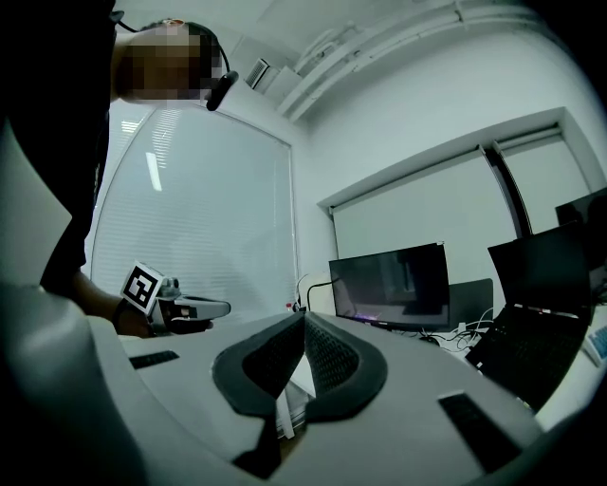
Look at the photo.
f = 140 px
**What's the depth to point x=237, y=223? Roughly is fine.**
80 cm

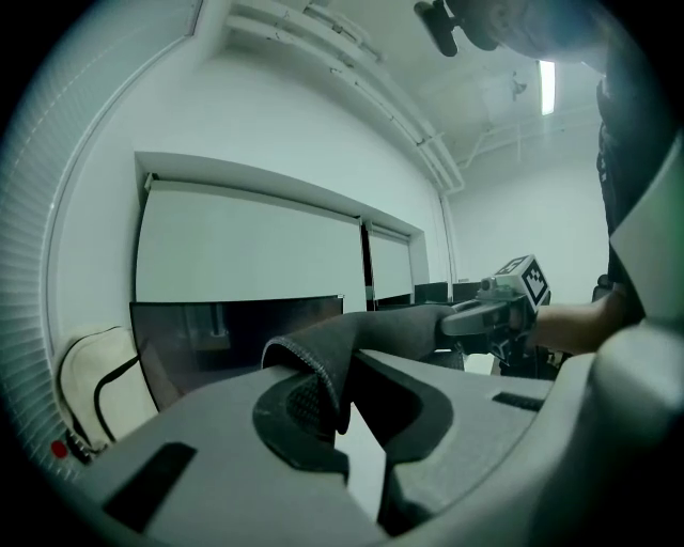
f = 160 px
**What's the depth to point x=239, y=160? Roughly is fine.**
56 cm

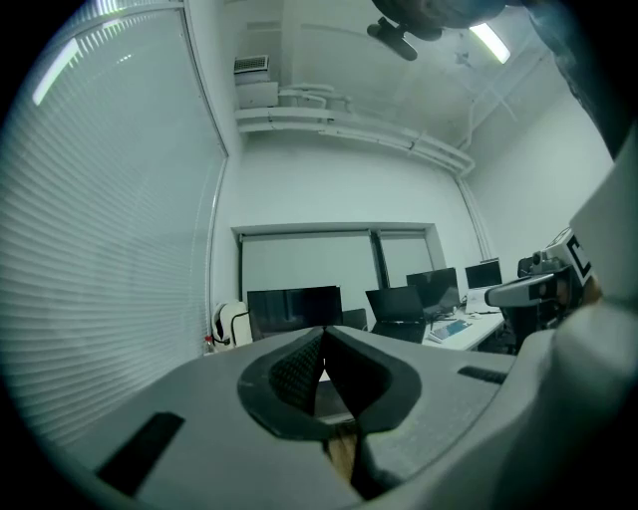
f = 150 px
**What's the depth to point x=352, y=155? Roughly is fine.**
166 cm

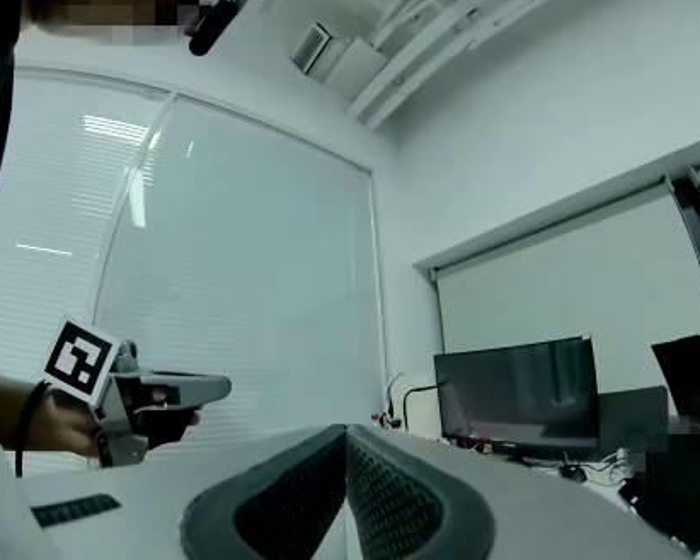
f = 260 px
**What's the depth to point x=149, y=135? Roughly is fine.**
84 cm

